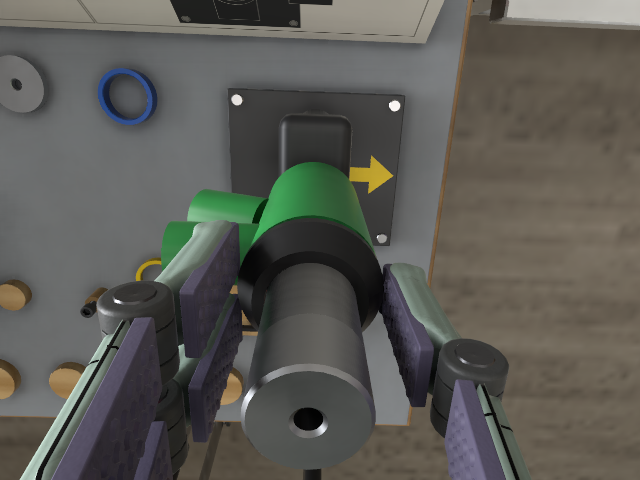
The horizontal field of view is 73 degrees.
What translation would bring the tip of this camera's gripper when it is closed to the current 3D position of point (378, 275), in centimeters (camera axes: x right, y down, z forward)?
(2.2, -1.0, 1.0)

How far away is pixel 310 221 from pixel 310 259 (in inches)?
0.52

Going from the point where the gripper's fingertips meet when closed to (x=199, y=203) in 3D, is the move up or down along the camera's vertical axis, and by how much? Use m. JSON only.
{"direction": "up", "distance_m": 0.039}

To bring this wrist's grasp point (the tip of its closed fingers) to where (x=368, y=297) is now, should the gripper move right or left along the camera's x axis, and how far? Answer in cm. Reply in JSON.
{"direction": "right", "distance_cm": 1.8}

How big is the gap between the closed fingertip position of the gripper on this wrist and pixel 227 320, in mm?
26

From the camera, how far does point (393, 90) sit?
0.298 meters

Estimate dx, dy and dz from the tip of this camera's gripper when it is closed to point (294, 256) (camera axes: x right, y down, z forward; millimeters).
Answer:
(-5, -17, -1)

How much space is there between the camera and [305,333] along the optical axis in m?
0.096

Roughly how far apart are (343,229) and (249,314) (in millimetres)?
41

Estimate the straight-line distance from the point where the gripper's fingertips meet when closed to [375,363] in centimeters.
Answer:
27.1

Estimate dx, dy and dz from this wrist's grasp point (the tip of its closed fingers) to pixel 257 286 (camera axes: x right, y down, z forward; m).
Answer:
(-0.016, -0.007, 0.002)

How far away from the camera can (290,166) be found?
23.5 cm

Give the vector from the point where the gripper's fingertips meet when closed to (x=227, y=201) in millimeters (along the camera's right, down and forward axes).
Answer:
(-40, -40, 68)

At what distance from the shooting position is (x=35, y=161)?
1.031 ft

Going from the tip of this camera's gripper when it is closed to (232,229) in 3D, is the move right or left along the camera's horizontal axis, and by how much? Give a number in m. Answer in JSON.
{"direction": "left", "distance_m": 0.024}

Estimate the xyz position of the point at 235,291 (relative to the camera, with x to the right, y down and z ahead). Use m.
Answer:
(-0.067, 0.041, 0.344)

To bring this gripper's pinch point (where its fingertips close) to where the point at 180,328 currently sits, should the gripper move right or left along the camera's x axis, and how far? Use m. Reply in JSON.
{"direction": "left", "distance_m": 0.031}

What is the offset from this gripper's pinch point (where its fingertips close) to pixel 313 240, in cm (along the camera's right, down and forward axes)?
(0.1, -2.2, 0.0)

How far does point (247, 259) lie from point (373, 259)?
1.60 inches

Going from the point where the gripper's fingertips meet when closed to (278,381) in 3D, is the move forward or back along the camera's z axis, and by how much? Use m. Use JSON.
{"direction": "back", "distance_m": 0.045}
